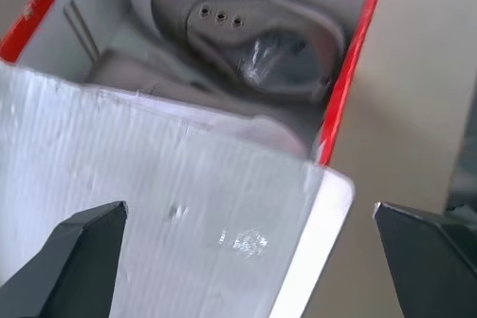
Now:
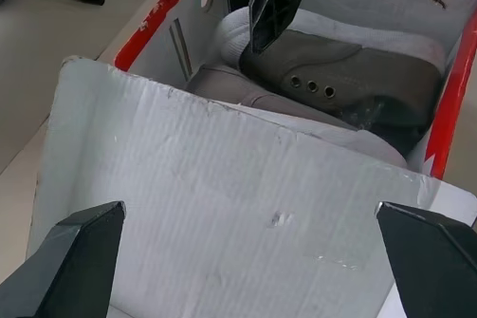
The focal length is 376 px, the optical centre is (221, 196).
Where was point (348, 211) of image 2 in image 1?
[241, 201]
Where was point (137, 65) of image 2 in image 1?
[27, 53]
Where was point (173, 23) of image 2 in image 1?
[67, 5]
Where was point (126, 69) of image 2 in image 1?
[13, 60]
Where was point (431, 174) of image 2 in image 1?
[320, 160]
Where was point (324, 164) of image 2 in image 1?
[216, 156]
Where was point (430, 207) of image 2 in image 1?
[315, 194]
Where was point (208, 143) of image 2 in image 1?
[100, 139]
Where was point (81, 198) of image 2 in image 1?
out of view
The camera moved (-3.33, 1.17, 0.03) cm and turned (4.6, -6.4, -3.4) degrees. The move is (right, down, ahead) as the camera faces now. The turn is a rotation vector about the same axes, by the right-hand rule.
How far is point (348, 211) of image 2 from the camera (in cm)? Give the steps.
In image 1: (241, 201)
Lens distortion: small
Without the rotation = (241, 201) rotated by (-4.6, 6.4, 3.4) degrees = (282, 234)
Parallax in x = 282 - 348 = -66 px
Pixels from centre = 282 - 221 = 61 px
Depth = (focal length · move right - pixels from centre · move ahead) / parallax = (376 · (-3.33) - 61 · 0.03) / (-66) = (-1252.08 - 1.83) / (-66) = -1253.91 / (-66) = 19.0 cm
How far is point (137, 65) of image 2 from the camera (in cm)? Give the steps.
In image 1: (27, 53)
Lens distortion: small
Without the rotation = (27, 53) rotated by (-4.6, 6.4, 3.4) degrees = (89, 83)
Parallax in x = 89 - 137 = -48 px
Pixels from centre = 89 - 221 = -132 px
Depth = (focal length · move right - pixels from centre · move ahead) / parallax = (376 · (-3.33) - (-132) · 0.03) / (-48) = (-1252.08 - (-3.96)) / (-48) = -1248.12 / (-48) = 26.0 cm
